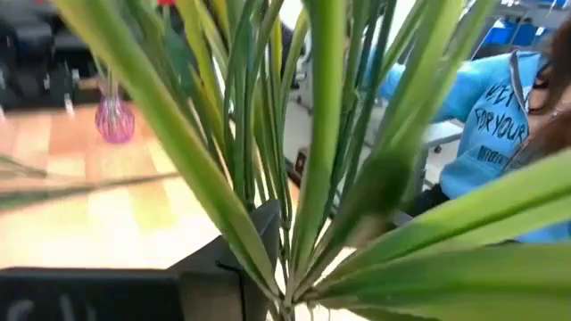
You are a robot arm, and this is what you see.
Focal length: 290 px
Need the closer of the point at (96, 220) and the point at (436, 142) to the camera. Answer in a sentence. Depth-wise, of the point at (96, 220) and the point at (436, 142), the nearer is the point at (96, 220).
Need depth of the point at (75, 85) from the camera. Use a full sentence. The distance from the camera to the point at (75, 85) comes out to 0.640 m.
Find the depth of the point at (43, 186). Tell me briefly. The depth of the point at (43, 186) is 0.386 m.
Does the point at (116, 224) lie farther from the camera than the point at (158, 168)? no
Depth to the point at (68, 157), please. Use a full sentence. The distance from the camera to the point at (68, 157) comes out to 0.450 m.
